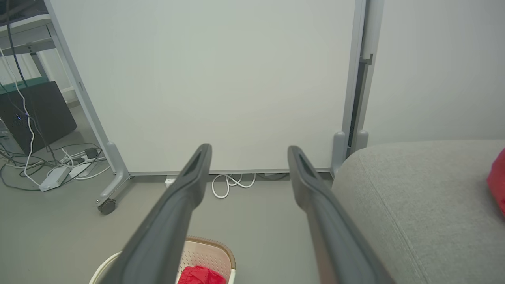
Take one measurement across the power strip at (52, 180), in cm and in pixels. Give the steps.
Actual span ≈ 17.4 cm
Opposite edges: (45, 190), (64, 166)
Apparent span = sqrt((64 - 45)^2 + (190 - 166)^2) = 31 px
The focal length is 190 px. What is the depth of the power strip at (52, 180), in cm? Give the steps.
Depth = focal length * actual span / apparent span = 190 * 17.4 / 31 = 106.6 cm
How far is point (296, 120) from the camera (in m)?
0.705
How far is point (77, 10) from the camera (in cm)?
59.9
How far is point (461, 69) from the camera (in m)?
0.564
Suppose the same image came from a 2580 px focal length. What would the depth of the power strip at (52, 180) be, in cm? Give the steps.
Depth = focal length * actual span / apparent span = 2580 * 17.4 / 31 = 1448.1 cm
